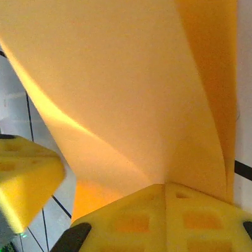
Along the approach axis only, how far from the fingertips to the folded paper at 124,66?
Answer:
The remaining forward travel before the fingers are even with the folded paper at 124,66 is 0.011 metres.
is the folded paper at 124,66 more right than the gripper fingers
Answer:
Nope.
